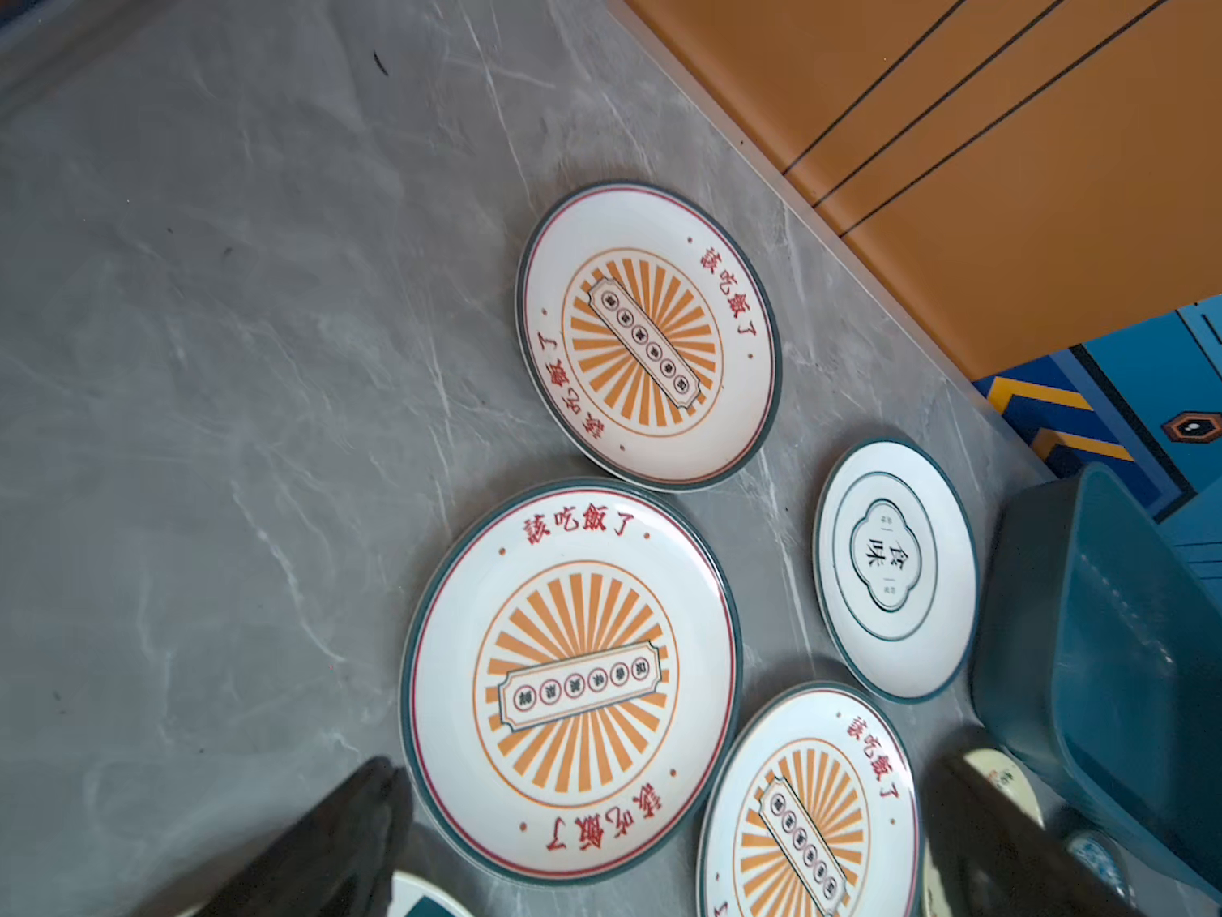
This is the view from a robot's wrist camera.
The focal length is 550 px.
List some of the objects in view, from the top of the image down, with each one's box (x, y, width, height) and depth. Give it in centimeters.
1. white plate: [515, 182, 265, 309], 33.7 cm
2. white plate: [814, 439, 165, 262], 41.5 cm
3. white plate: [401, 480, 339, 402], 28.3 cm

